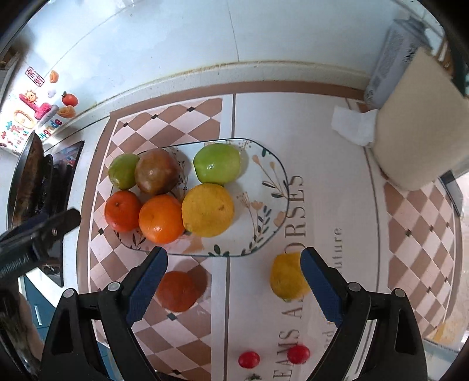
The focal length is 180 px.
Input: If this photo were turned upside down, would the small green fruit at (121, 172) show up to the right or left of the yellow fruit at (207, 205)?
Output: Right
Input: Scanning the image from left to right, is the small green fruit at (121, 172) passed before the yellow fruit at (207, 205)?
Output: Yes
